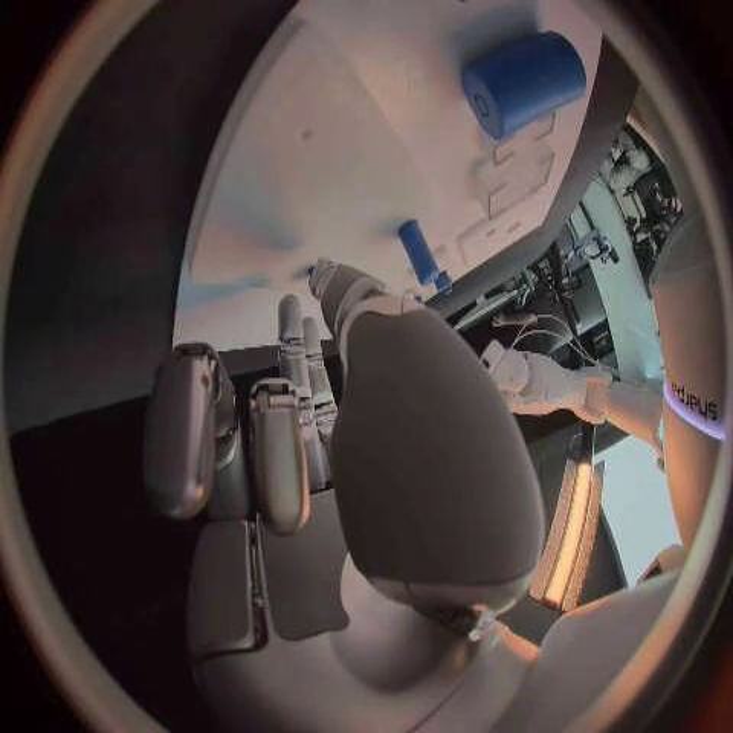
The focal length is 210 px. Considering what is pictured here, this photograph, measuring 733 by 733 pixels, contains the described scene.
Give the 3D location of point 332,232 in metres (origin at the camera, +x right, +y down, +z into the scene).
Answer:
(-0.019, -0.069, 0.121)

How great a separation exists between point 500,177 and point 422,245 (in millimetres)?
77

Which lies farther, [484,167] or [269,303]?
[269,303]

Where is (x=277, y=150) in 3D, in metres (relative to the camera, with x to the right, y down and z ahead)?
(-0.034, -0.070, 0.062)

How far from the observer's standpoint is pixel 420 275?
0.427 feet

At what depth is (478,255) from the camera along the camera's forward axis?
0.265 meters

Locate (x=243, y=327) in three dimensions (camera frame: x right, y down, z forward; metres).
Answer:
(-0.110, -0.029, 0.174)

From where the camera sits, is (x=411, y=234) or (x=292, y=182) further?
(x=411, y=234)

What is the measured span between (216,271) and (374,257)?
0.126m

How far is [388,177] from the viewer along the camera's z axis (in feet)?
0.324

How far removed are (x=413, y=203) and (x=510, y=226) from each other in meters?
0.186

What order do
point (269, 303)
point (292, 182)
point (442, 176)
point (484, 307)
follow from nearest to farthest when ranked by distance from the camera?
1. point (292, 182)
2. point (442, 176)
3. point (269, 303)
4. point (484, 307)

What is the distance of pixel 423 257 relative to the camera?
0.128m

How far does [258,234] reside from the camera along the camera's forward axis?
0.094 meters

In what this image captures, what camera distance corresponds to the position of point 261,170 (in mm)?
65

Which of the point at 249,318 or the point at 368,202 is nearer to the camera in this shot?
the point at 368,202

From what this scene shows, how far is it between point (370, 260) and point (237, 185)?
124 millimetres

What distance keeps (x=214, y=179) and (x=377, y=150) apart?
76mm

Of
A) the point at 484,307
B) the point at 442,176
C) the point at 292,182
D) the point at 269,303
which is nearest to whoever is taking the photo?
the point at 292,182

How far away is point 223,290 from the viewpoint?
0.388 ft

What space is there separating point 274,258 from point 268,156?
59mm

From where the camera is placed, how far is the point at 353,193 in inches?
3.93

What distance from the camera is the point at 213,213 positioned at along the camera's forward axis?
6.8 cm
